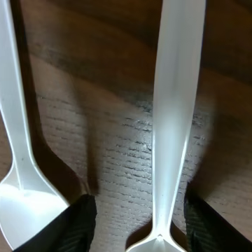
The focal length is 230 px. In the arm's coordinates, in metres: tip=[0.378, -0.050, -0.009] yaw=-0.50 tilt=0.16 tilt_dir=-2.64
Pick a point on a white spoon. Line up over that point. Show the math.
White spoon: at (174, 105)
Where the gripper would land: (136, 200)
Offset right in the image ≈ 0.011 m
Offset up in the image ≈ 0.048 m
Image right, in the arm's axes = (cos(yaw), sin(yaw)) = (cos(-0.50), sin(-0.50)) = (0.878, -0.479)
Image up, in the arm's axes = (-sin(yaw), cos(yaw)) = (0.479, 0.878)
Move = offset right × image right + offset up × image up = 0.011 × (0.878, -0.479) + 0.048 × (0.479, 0.878) = (0.033, 0.037) m
Goal = tip + move = (0.378, -0.050) + (0.033, 0.037) = (0.411, -0.013) m
Length of the move = √(0.033² + 0.037²) = 0.050 m
Lined up to begin with (within 0.02 m)? 0.050 ≥ 0.02, so no
